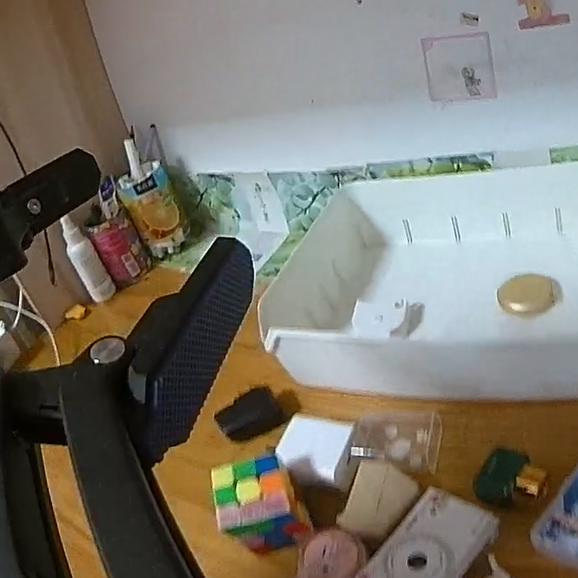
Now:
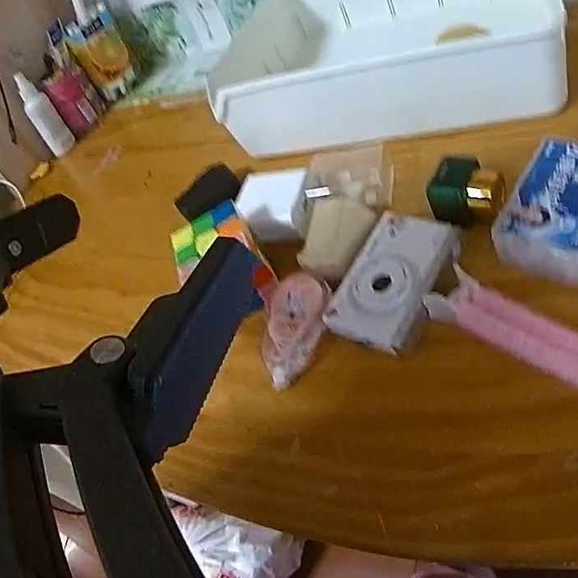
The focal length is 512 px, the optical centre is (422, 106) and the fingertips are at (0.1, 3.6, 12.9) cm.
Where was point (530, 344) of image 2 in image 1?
out of view
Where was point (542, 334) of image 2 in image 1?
out of view
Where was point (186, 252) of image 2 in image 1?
[224, 493]
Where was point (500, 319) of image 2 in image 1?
out of view
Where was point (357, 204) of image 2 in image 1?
[401, 472]
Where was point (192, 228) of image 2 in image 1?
[233, 469]
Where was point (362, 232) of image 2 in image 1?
[403, 505]
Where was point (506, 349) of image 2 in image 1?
out of view
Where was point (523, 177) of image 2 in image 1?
[570, 480]
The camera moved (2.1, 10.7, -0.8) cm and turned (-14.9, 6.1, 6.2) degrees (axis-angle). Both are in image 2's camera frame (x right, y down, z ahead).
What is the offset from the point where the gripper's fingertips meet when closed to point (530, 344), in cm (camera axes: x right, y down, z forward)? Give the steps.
Match in image 1: out of view, so can't triangulate
Depth ≈ 23.6 cm
Right of the camera ≈ 5.5 cm
Down from the camera ≈ 12.1 cm
Offset = (right, down, depth) - fingertips = (5.5, 12.1, 23.6) - (0.1, 3.6, 12.9) = (5.4, 8.5, 10.7) cm
Between the fingers? no
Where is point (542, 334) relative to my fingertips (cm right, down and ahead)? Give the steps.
Match in image 1: out of view, so can't triangulate
Depth ≈ 23.8 cm
Right of the camera ≈ 6.1 cm
Down from the camera ≈ 11.7 cm
Offset = (right, down, depth) - fingertips = (6.1, 11.7, 23.8) - (0.1, 3.6, 12.9) = (6.0, 8.1, 10.9) cm
Between the fingers? no
